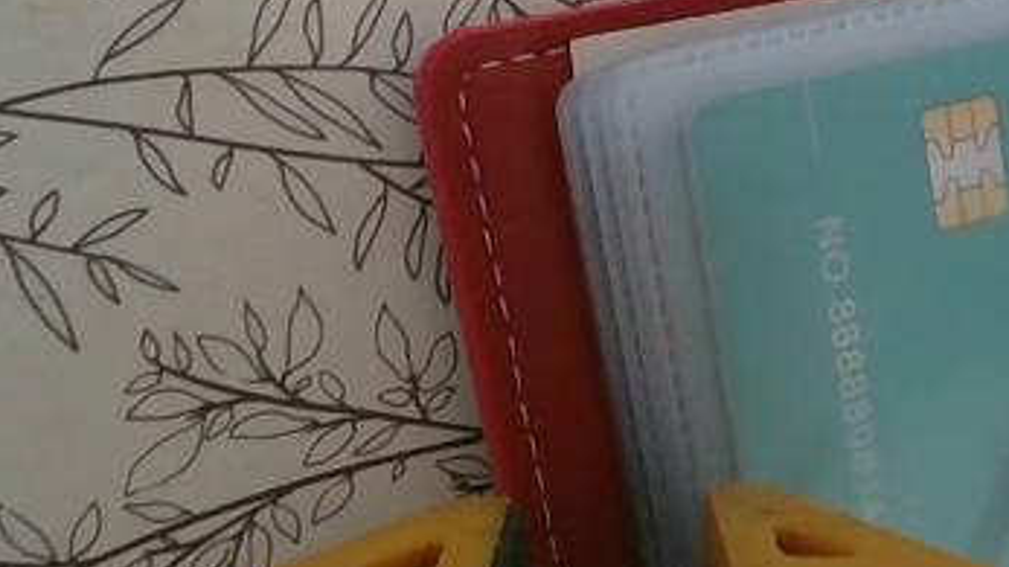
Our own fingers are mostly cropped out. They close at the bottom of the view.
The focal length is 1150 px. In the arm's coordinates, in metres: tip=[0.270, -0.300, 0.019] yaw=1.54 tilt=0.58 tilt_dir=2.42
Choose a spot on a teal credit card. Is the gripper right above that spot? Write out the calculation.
Teal credit card: pixel (958, 280)
Going straight down, the gripper lands at: (592, 533)
Error right in the picture ≈ 0.032 m
Error up in the picture ≈ 0.021 m
Picture right, in the arm's axes = (cos(yaw), sin(yaw)) = (cos(1.54), sin(1.54)) = (0.031, 1.000)
Picture up, in the arm's axes = (-sin(yaw), cos(yaw)) = (-1.000, 0.031)
Move = error right * picture right + error up * picture up = 0.032 * (0.031, 1.000) + 0.021 * (-1.000, 0.031) = (-0.020, 0.033) m
Target = tip + move = (0.270, -0.300) + (-0.020, 0.033) = (0.250, -0.267) m
Distance to move = sqrt((-0.020)^2 + 0.033^2) = 0.039 m
Lined up (within 0.02 m)? 0.039 >= 0.02, so no
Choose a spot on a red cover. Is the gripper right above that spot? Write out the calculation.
Red cover: pixel (492, 79)
Going straight down, the gripper lands at: (592, 533)
Error right in the picture ≈ -0.008 m
Error up in the picture ≈ 0.039 m
Picture right, in the arm's axes = (cos(yaw), sin(yaw)) = (cos(1.54), sin(1.54)) = (0.031, 1.000)
Picture up, in the arm's axes = (-sin(yaw), cos(yaw)) = (-1.000, 0.031)
Move = error right * picture right + error up * picture up = -0.008 * (0.031, 1.000) + 0.039 * (-1.000, 0.031) = (-0.039, -0.007) m
Target = tip + move = (0.270, -0.300) + (-0.039, -0.007) = (0.231, -0.307) m
Distance to move = sqrt((-0.039)^2 + (-0.007)^2) = 0.040 m
Lined up (within 0.02 m)? 0.040 >= 0.02, so no
